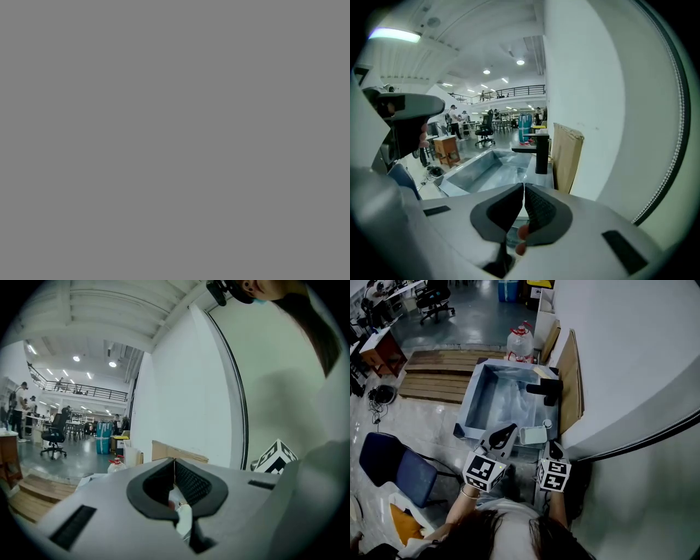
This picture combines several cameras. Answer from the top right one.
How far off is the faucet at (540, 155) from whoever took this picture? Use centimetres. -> It's roughly 33.1 centimetres from the lens.
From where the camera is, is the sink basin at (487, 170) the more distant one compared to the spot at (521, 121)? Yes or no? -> no
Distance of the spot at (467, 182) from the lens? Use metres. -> The spot at (467, 182) sits about 0.395 metres away.
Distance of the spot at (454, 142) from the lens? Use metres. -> It's roughly 1.680 metres from the lens.
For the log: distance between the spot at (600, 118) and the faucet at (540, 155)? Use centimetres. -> Best guess: 26.1 centimetres.
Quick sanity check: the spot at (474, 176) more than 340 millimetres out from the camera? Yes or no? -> yes
